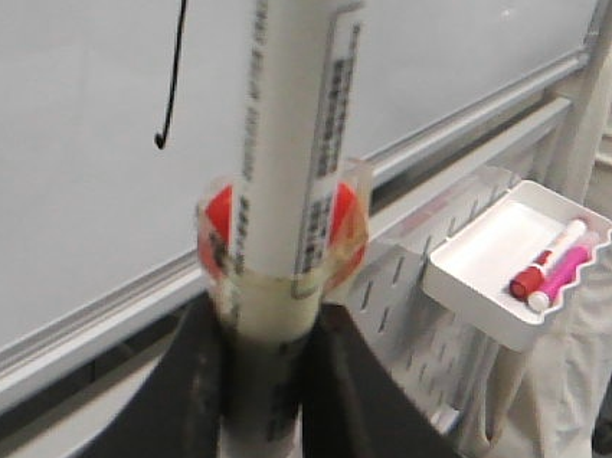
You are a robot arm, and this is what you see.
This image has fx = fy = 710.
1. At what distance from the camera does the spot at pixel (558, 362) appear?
approx. 959mm
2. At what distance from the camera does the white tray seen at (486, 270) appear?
approx. 537mm
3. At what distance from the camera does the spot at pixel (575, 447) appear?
approx. 1062mm
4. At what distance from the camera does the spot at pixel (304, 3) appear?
approx. 88mm
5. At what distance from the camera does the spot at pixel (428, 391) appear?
approx. 700mm
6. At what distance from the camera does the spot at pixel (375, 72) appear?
approx. 317mm
